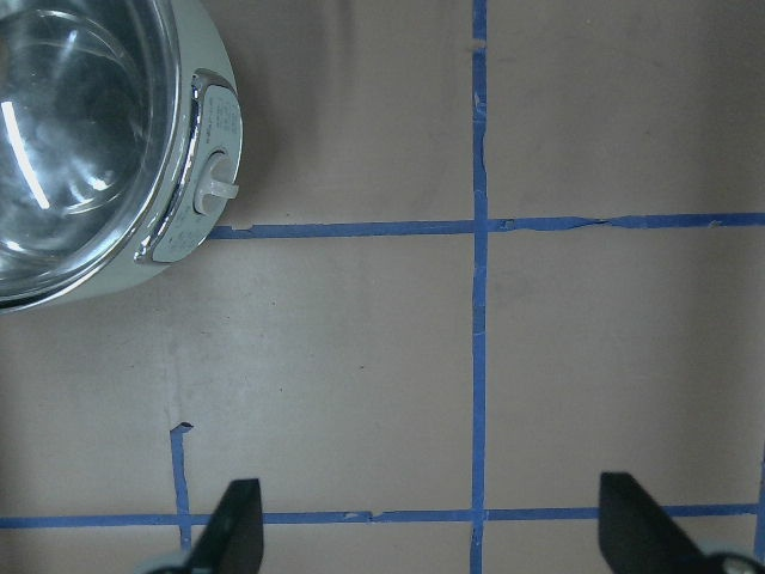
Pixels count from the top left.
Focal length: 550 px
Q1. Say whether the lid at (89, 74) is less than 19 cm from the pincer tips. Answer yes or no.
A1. no

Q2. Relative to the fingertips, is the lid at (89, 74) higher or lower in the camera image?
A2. higher

